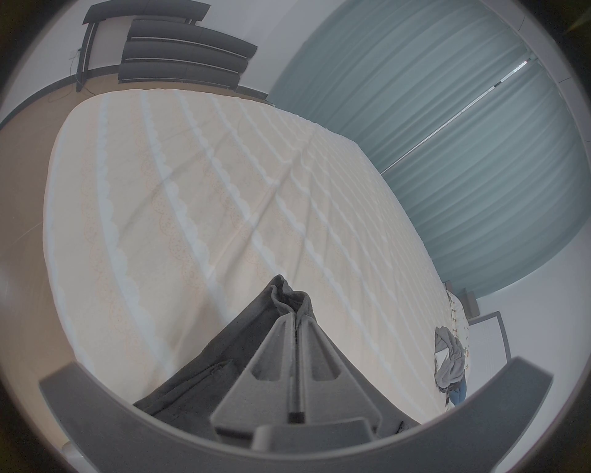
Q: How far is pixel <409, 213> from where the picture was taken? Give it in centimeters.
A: approx. 125.5 cm
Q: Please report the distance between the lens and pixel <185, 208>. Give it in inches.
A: approx. 6.2 in
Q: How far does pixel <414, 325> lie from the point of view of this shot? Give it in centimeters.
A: approx. 35.7 cm
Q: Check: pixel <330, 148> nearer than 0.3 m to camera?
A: no
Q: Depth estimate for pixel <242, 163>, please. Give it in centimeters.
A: approx. 24.5 cm
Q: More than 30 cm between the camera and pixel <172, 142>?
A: no
